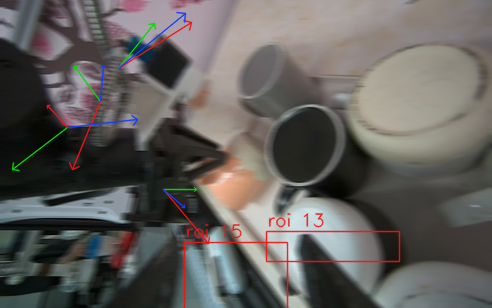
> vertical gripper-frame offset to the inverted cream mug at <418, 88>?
Target offset 0.067m up.
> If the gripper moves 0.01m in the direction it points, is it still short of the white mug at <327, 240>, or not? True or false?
True.
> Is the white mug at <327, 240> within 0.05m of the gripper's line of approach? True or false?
False.
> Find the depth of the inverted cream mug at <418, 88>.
0.122m.
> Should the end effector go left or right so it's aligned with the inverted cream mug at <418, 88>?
Looks like right.
